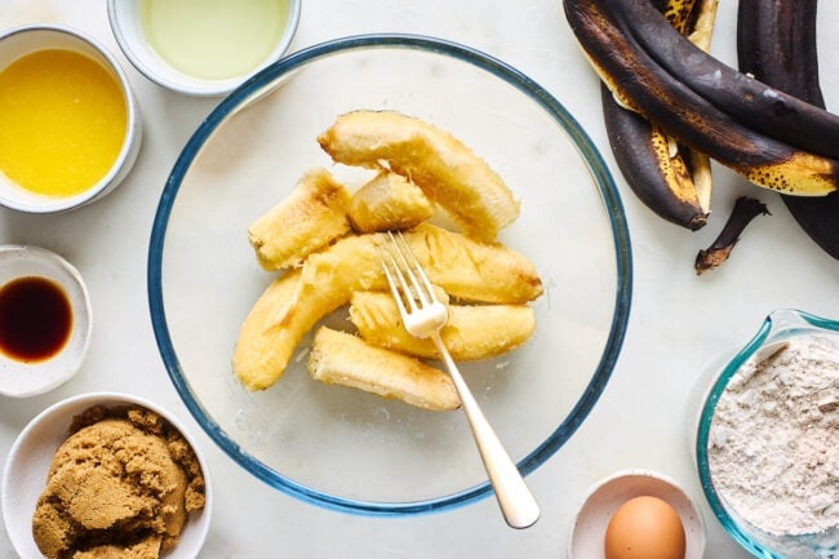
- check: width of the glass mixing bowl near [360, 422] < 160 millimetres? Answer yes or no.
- no
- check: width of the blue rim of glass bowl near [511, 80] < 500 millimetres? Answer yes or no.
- yes
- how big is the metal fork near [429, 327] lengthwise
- 174 millimetres
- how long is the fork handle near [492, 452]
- 110 millimetres
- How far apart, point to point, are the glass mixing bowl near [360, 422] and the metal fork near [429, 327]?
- 81 millimetres
